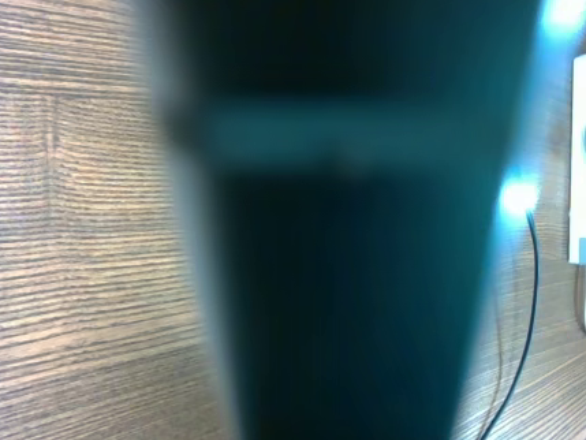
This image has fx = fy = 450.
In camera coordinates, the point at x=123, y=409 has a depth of 19 cm.
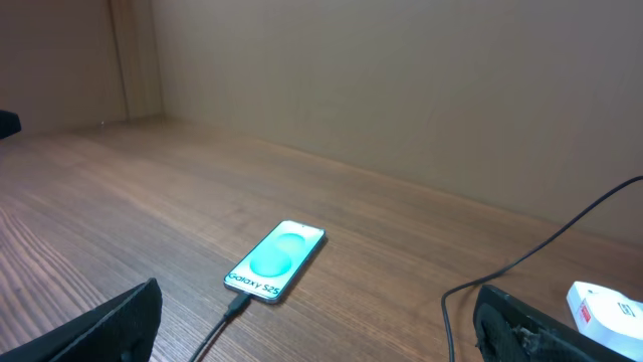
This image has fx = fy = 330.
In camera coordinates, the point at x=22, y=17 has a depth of 71 cm.
